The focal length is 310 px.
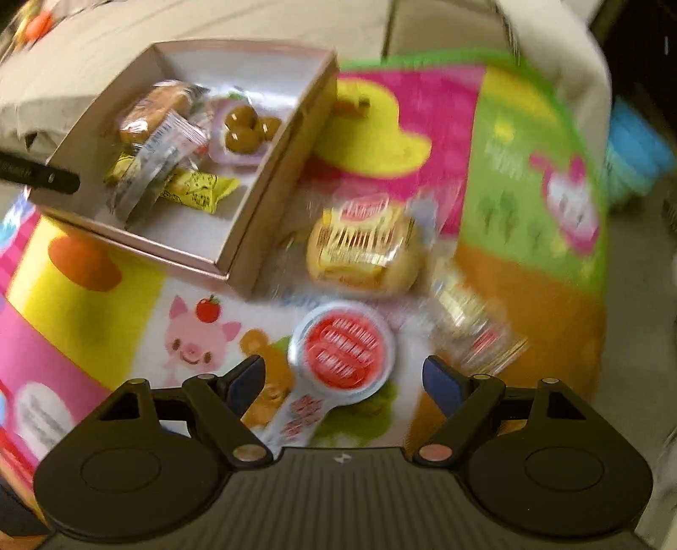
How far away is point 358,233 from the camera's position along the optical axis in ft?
0.60

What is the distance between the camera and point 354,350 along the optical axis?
17.6cm

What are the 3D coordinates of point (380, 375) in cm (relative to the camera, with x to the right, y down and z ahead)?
(2.5, 5.2, 17.3)

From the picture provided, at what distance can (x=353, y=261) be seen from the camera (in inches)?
7.03

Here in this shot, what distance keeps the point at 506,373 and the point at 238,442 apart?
18.7 cm

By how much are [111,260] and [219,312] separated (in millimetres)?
114

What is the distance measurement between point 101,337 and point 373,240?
21.2 centimetres

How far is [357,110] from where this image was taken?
0.24 metres

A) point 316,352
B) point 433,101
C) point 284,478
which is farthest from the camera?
point 433,101

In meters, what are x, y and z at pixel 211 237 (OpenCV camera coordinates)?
(-0.090, -0.034, 0.208)

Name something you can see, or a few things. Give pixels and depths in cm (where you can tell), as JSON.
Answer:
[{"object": "wrapped bun", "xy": [364, 254], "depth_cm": 17.8}, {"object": "blurred clear packet", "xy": [478, 329]}, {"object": "red label", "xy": [342, 353], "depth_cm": 17.6}]

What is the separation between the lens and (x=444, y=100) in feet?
0.83

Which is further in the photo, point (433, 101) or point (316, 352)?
point (433, 101)

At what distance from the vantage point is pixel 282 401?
0.573ft

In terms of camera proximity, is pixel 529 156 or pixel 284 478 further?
pixel 529 156

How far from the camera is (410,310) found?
0.20 m

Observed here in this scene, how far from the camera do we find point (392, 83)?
25.5 centimetres

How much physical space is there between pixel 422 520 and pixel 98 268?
0.27 metres
